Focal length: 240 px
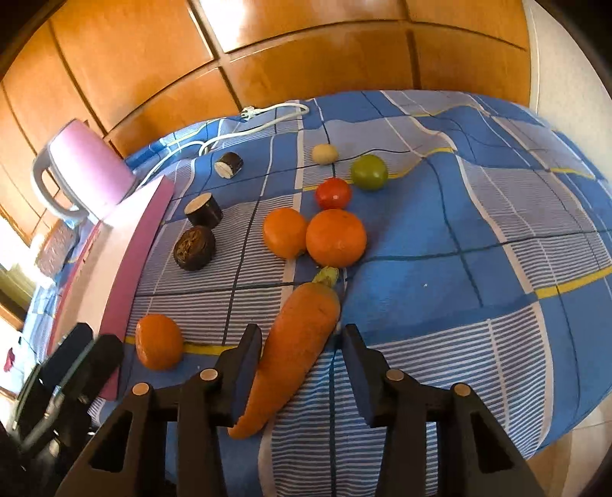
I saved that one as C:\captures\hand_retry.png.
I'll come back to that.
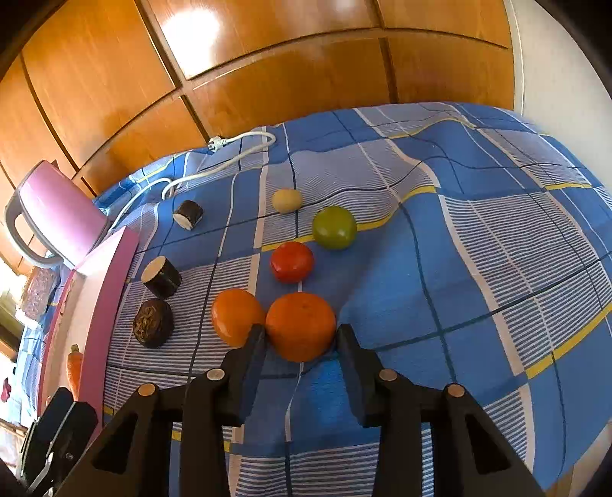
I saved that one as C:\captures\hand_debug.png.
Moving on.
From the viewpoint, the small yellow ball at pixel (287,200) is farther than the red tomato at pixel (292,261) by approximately 5 centimeters.
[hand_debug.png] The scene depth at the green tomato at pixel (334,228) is 16 centimeters.
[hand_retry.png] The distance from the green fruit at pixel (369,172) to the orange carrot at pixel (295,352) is 15 centimeters.
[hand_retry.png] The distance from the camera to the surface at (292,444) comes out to 10 centimeters.
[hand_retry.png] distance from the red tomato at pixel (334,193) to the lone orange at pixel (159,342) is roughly 17 centimeters
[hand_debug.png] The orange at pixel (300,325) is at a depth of 11 centimeters.
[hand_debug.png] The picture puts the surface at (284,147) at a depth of 31 centimeters.
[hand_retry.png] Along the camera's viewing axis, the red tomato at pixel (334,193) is 18 centimeters out.
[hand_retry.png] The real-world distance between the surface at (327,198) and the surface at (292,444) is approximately 17 centimeters.
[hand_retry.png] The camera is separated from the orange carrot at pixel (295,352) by 11 centimeters.
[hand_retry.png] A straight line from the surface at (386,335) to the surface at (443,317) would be 4 centimeters long.
